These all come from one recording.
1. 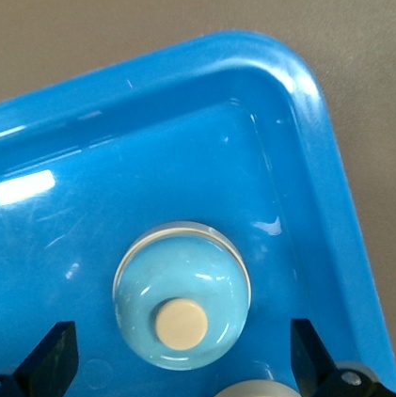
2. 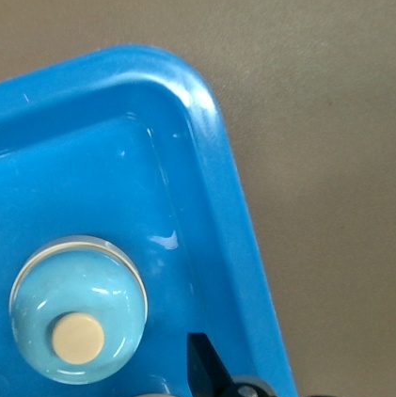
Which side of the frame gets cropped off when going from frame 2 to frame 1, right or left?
Right
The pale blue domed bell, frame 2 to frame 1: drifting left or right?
Right
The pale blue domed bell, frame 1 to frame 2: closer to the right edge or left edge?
Left edge
